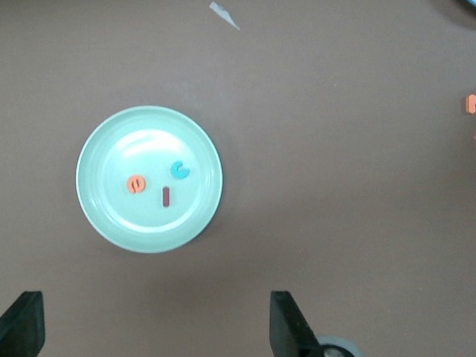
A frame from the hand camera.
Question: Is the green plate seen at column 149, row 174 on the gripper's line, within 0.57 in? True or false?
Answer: false

